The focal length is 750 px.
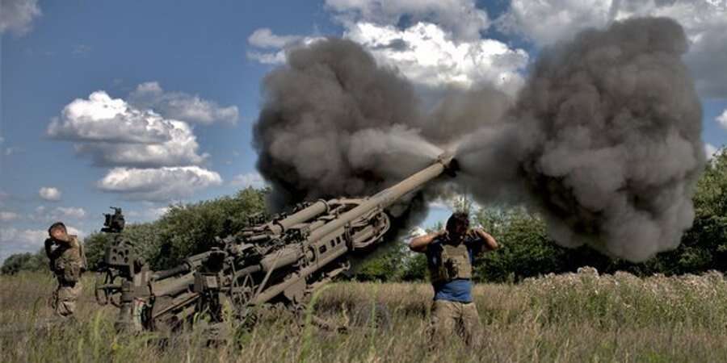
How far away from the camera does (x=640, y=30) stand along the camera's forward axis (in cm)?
1320

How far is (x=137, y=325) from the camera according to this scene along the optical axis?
8.12 meters

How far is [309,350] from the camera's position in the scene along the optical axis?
5.38 m

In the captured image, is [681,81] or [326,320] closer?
[326,320]

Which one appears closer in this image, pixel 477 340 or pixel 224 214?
pixel 477 340

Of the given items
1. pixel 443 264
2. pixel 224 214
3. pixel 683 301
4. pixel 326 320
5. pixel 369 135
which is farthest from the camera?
pixel 224 214

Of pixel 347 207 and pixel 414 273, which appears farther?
pixel 414 273

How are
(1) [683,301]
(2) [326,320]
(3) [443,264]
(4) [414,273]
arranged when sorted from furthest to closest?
(4) [414,273], (1) [683,301], (2) [326,320], (3) [443,264]

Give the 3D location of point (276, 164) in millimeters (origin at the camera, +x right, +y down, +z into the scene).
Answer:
(-1806, -361, 15547)

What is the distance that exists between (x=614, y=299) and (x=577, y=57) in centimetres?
425

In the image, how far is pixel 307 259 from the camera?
35.8ft

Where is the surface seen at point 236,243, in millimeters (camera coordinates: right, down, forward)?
(-1718, 834, 10094)

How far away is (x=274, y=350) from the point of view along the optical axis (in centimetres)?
542

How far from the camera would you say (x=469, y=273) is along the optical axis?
8242mm

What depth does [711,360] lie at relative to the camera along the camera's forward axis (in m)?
7.43

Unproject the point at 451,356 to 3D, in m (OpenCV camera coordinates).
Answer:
(0.63, 1.26, 5.37)

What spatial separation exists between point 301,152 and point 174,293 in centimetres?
618

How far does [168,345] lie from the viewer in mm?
5238

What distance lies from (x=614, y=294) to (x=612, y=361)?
22.1ft

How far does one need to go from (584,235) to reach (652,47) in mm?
3552

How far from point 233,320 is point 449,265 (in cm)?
250

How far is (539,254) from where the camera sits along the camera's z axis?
1618 inches

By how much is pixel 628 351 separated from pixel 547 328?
1084 millimetres
